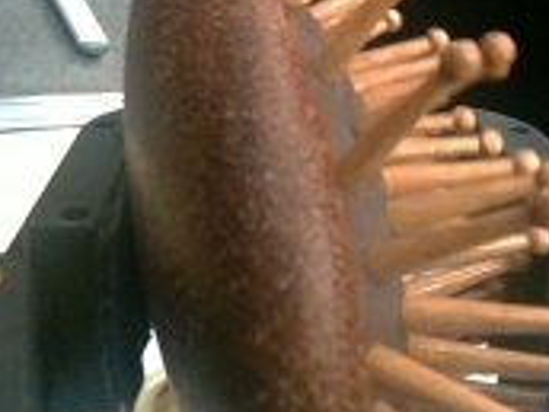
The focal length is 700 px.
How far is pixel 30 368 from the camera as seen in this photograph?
0.203 feet

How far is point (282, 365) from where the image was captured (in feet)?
0.203

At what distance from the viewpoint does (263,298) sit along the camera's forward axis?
6.2 centimetres

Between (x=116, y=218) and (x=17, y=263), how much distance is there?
0.012 metres

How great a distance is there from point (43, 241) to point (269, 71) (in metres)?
0.032

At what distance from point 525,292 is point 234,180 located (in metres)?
0.041

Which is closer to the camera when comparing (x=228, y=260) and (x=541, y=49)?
(x=228, y=260)

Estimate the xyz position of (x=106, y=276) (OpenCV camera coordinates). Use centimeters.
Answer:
(-1.9, 0.8, 7.7)

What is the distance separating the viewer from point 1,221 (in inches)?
12.70

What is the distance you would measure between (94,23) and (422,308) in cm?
151.5

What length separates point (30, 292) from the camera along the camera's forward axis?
2.80 inches

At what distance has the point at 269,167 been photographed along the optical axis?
64mm

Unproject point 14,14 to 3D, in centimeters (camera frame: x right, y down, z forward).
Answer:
(-56.8, -41.6, 144.9)

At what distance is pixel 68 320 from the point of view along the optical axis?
0.077 metres

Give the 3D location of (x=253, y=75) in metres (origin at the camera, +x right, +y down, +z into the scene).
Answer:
(-0.002, -0.013, 0.067)

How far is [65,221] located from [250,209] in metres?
0.025

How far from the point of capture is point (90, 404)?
7.9 cm

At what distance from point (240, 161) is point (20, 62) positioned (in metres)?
1.414

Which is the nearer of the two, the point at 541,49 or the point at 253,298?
the point at 253,298

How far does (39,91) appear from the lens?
1321mm
